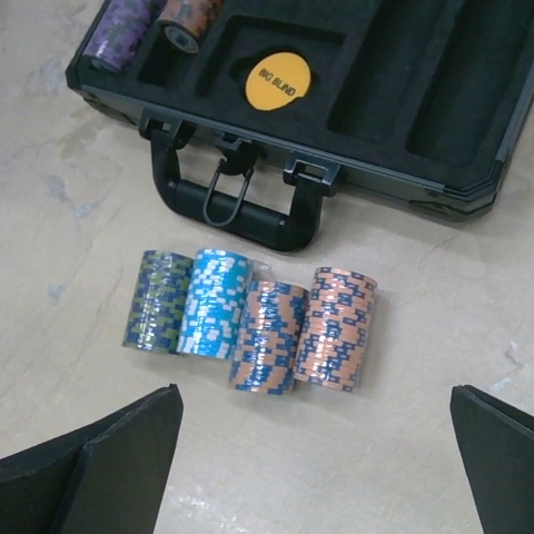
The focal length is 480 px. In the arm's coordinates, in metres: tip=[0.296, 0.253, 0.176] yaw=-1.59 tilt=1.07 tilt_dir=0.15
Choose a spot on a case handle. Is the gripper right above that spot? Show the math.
Case handle: pixel (284, 233)
Going straight down, the gripper lands at: (390, 410)
Error right in the image ≈ -0.061 m
Error up in the image ≈ 0.113 m
Image right, in the arm's axes = (cos(yaw), sin(yaw)) = (cos(-1.59), sin(-1.59)) = (-0.019, -1.000)
Image up, in the arm's axes = (-sin(yaw), cos(yaw)) = (1.000, -0.019)
Move = error right · image right + error up · image up = -0.061 · (-0.019, -1.000) + 0.113 · (1.000, -0.019) = (0.114, 0.059) m
Target = tip + move = (0.296, 0.253) + (0.114, 0.059) = (0.410, 0.312) m
Length of the move = √(0.114² + 0.059²) = 0.128 m
Lined up (within 0.02 m)? 0.128 ≥ 0.02, so no
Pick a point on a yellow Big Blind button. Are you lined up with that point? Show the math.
Yellow Big Blind button: pixel (280, 75)
Going straight down, the gripper lands at: (390, 410)
Error right in the image ≈ -0.059 m
Error up in the image ≈ 0.225 m
Image right, in the arm's axes = (cos(yaw), sin(yaw)) = (cos(-1.59), sin(-1.59)) = (-0.019, -1.000)
Image up, in the arm's axes = (-sin(yaw), cos(yaw)) = (1.000, -0.019)
Move = error right · image right + error up · image up = -0.059 · (-0.019, -1.000) + 0.225 · (1.000, -0.019) = (0.226, 0.055) m
Target = tip + move = (0.296, 0.253) + (0.226, 0.055) = (0.522, 0.308) m
Length of the move = √(0.226² + 0.055²) = 0.233 m
Lined up (within 0.02 m)? 0.233 ≥ 0.02, so no
